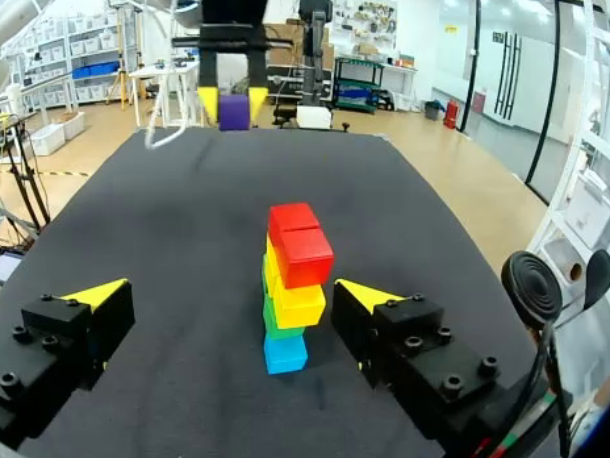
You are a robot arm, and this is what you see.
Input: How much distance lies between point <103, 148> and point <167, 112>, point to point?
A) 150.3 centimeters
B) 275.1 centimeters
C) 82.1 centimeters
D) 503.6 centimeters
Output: C
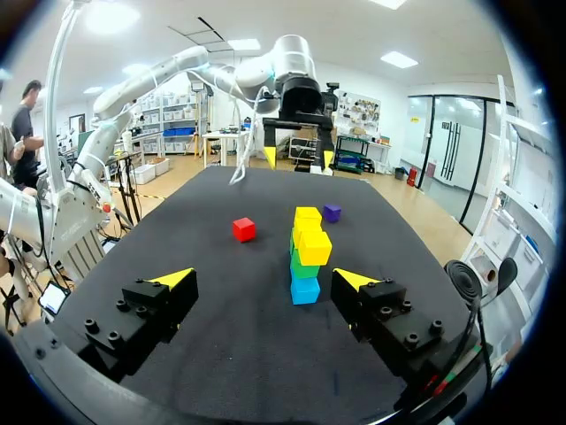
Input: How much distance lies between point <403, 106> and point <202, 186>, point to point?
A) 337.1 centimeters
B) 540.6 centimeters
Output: B
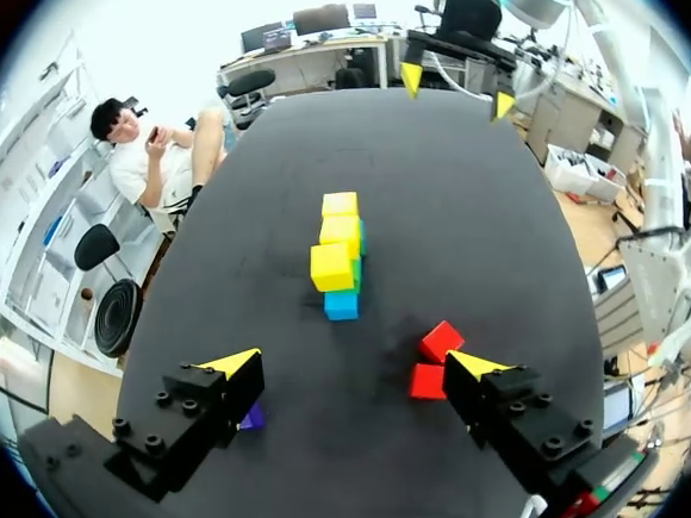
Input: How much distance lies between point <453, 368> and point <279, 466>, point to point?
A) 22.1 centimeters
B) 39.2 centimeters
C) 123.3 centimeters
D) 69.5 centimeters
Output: A
